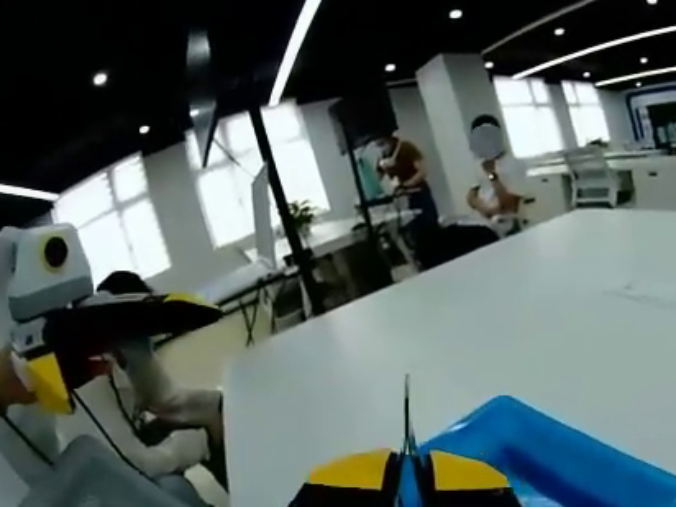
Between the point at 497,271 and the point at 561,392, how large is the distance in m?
0.420

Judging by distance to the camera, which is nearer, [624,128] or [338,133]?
[338,133]

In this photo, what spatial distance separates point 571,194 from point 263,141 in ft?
9.471

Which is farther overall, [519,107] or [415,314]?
[519,107]

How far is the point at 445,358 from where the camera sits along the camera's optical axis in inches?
16.22

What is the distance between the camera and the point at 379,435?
0.313m

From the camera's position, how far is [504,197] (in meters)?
1.959

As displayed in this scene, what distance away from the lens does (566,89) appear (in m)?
4.844

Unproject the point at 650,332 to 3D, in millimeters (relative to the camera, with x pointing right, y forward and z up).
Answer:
(359, 273, -86)

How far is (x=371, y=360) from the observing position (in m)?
0.479

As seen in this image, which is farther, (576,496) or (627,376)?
(627,376)

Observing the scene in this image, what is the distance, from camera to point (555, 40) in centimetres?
337.4

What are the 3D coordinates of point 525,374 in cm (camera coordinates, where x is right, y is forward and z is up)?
(19.8, 31.5, -13.0)

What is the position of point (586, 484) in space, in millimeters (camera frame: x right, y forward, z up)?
(156, 145, -152)

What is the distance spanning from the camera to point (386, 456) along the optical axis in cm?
9.0

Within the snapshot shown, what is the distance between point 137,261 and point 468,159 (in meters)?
4.447

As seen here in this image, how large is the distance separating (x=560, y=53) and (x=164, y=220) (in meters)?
6.092

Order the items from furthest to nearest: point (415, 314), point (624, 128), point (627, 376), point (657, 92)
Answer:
point (624, 128) → point (657, 92) → point (415, 314) → point (627, 376)

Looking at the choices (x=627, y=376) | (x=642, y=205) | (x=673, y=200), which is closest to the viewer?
(x=627, y=376)

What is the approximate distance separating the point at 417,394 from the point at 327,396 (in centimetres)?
12.4

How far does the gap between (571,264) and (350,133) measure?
1.654 meters

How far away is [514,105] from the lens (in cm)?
478.0

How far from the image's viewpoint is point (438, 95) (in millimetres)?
3927
